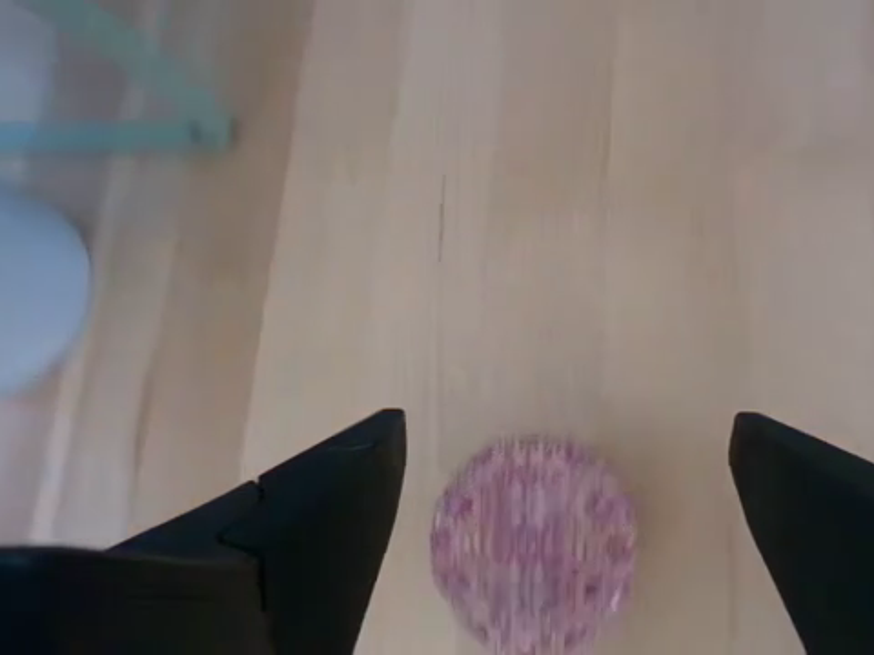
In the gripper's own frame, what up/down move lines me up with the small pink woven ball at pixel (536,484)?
0.054 m down
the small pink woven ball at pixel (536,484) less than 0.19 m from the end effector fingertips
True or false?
true
